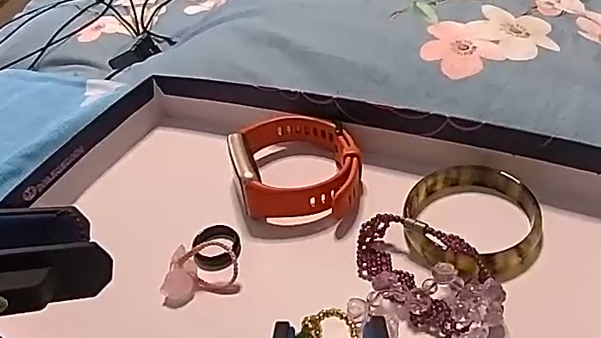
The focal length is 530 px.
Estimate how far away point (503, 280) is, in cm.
20.4
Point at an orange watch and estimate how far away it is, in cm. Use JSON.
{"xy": [339, 192], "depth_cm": 23.3}
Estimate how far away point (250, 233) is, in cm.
24.3
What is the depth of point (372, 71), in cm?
46.4
